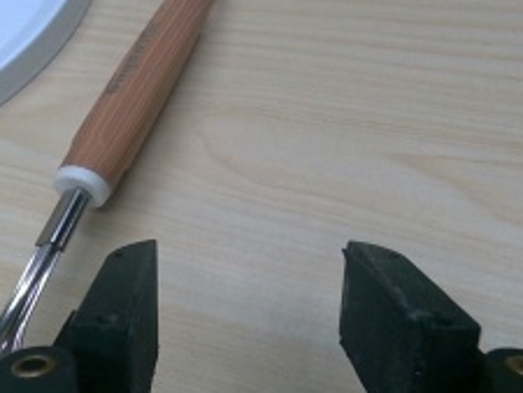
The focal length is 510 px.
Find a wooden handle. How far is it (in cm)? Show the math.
Location: (112, 136)
Endpoints: (118, 68), (167, 95)
Apparent size = √((167 - 118)² + (95 - 68)²) = 56 px
Actual size ≈ 1.9 cm
Distance = focal length · actual size / apparent size = 510 · 1.9 / 56 = 17.3 cm
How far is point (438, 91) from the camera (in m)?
0.180
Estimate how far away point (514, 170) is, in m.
0.161
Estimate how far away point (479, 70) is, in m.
0.181
